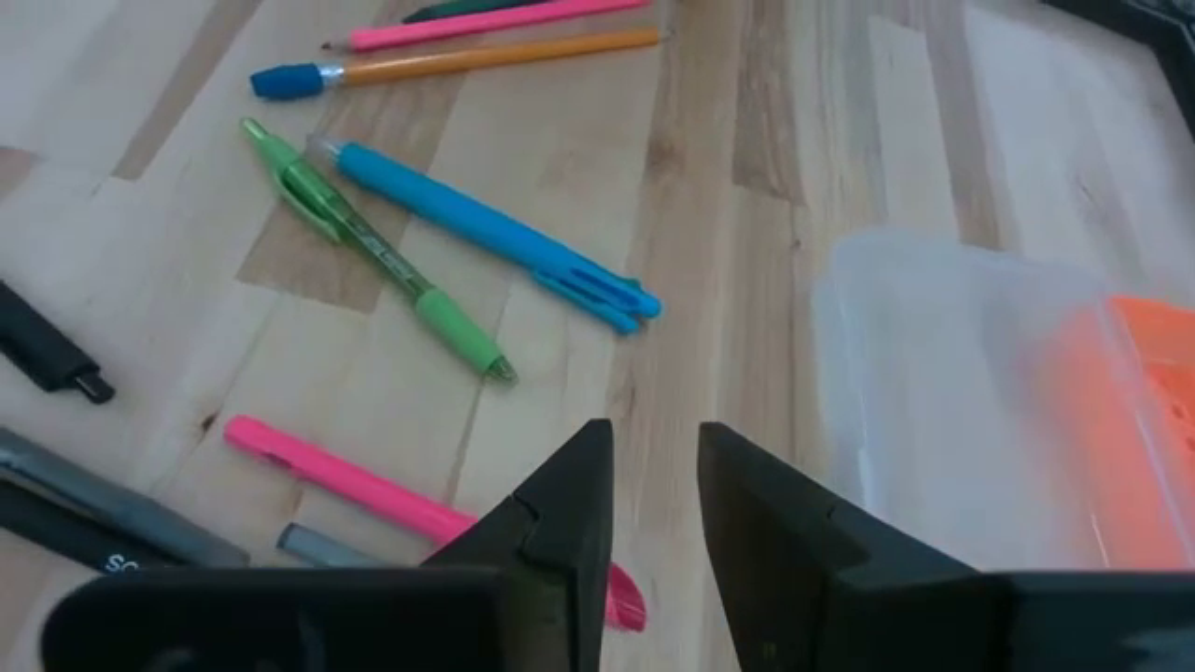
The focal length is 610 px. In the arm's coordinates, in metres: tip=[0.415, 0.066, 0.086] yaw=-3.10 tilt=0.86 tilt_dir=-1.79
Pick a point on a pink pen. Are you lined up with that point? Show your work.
Pink pen: at (355, 480)
Going straight down, the gripper lands at: (545, 535)
Error right in the picture ≈ -0.059 m
Error up in the picture ≈ 0.011 m
Picture right, in the arm's axes = (cos(yaw), sin(yaw)) = (cos(-3.10), sin(-3.10)) = (-0.999, -0.042)
Picture up, in the arm's axes = (-sin(yaw), cos(yaw)) = (0.042, -0.999)
Move = error right * picture right + error up * picture up = -0.059 * (-0.999, -0.042) + 0.011 * (0.042, -0.999) = (0.059, -0.009) m
Goal = tip + move = (0.415, 0.066) + (0.059, -0.009) = (0.474, 0.057) m
Length of the move = sqrt(0.059^2 + (-0.009)^2) = 0.060 m
Lined up (within 0.02 m)? 0.060 >= 0.02, so no
